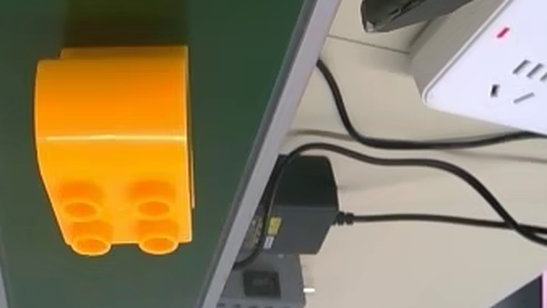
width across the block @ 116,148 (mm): 32
